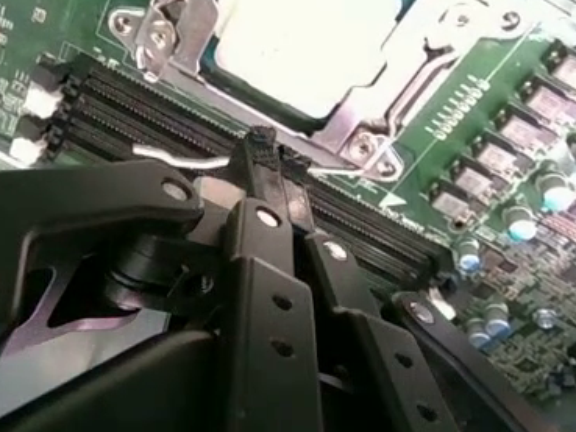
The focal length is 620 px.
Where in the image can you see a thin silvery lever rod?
(186, 164)

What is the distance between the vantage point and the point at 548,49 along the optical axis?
176 millimetres

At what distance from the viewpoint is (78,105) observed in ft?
0.64

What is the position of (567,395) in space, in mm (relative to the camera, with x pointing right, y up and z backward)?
(105, -68, -246)

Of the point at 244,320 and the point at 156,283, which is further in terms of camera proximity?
the point at 156,283

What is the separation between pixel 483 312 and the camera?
0.23 meters

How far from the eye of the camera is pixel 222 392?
0.07 metres

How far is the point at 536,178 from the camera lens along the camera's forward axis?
0.657 feet

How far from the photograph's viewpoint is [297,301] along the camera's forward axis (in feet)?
0.31

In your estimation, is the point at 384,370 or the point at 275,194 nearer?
the point at 384,370

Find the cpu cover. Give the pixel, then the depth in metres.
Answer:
[428,21], 0.168 metres

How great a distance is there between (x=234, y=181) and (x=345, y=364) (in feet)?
0.20

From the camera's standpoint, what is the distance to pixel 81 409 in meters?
0.07

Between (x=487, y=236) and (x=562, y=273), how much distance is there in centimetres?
3.0

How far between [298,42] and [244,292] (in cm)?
10.3

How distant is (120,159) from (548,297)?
0.16 meters

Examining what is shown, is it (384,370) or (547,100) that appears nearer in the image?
(384,370)

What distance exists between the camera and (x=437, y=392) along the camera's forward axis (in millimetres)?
92

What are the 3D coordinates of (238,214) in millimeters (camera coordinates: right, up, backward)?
(-10, 0, -117)
